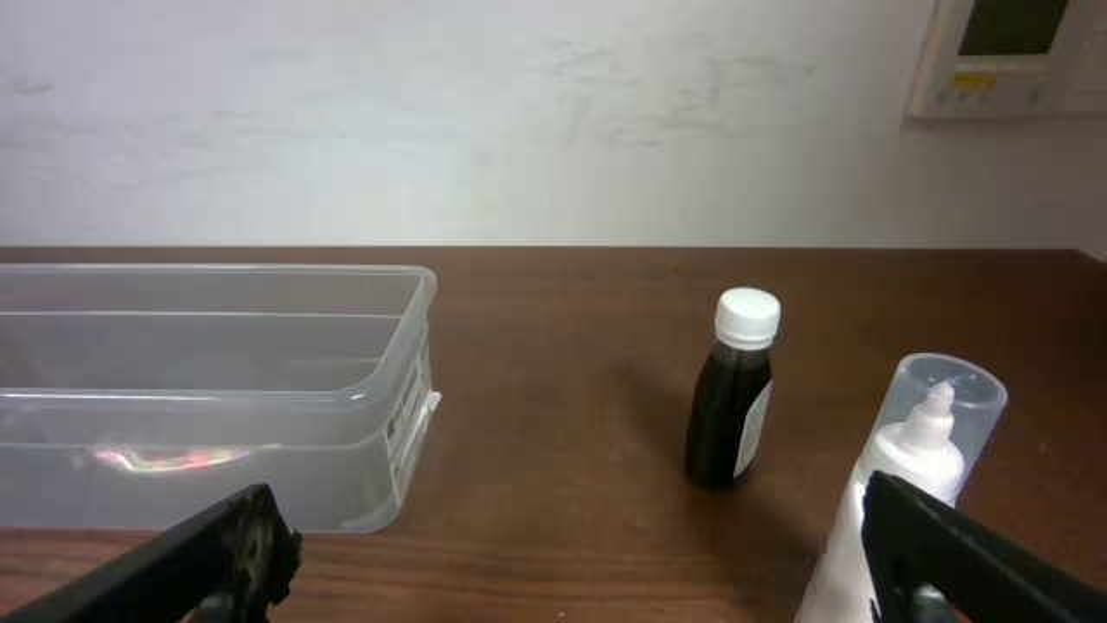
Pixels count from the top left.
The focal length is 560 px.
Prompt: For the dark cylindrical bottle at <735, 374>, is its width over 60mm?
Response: no

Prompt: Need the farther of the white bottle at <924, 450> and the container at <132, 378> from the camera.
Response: the container

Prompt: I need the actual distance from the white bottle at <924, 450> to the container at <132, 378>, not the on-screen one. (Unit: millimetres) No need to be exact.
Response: 466mm

